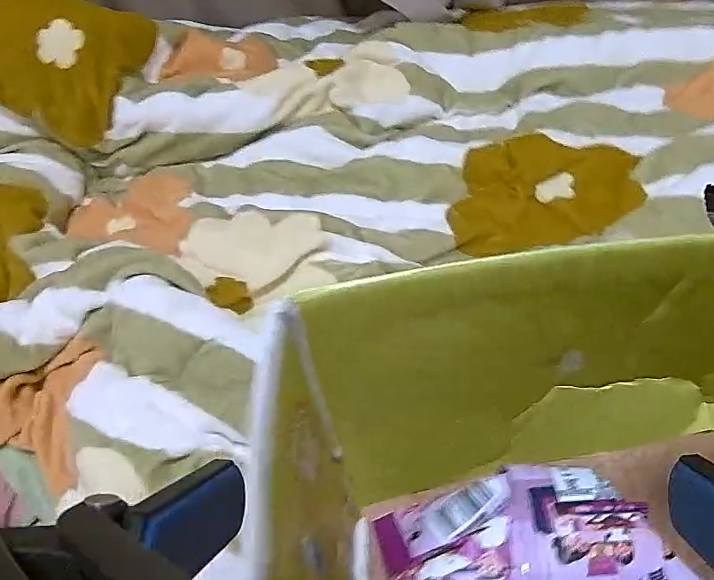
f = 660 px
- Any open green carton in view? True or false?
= true
